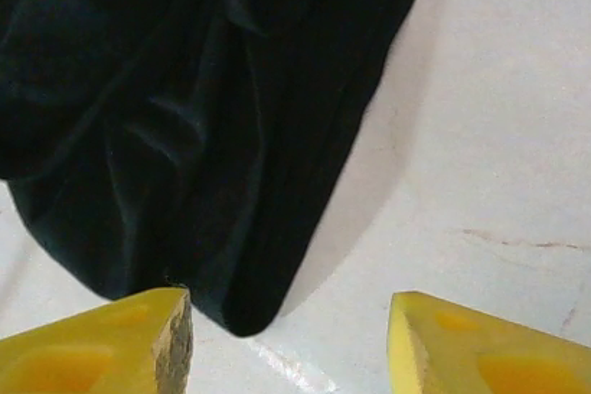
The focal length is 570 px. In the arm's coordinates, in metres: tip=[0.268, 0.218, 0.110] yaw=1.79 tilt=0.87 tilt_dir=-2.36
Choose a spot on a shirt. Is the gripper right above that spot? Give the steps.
Shirt: pixel (242, 295)
Where the gripper would land: (456, 287)
Gap right in the image ≈ -0.077 m
Gap up in the image ≈ -0.004 m
Image right, in the arm's axes = (cos(yaw), sin(yaw)) = (cos(1.79), sin(1.79)) = (-0.217, 0.976)
Image up, in the arm's axes = (-sin(yaw), cos(yaw)) = (-0.976, -0.217)
Move = gap right × image right + gap up × image up = -0.077 × (-0.217, 0.976) + (-0.004) × (-0.976, -0.217) = (0.021, -0.074) m
Goal = tip + move = (0.268, 0.218) + (0.021, -0.074) = (0.289, 0.144) m
Length of the move = √(0.021² + (-0.074)²) = 0.077 m
Lined up (within 0.02 m)? 0.077 ≥ 0.02, so no
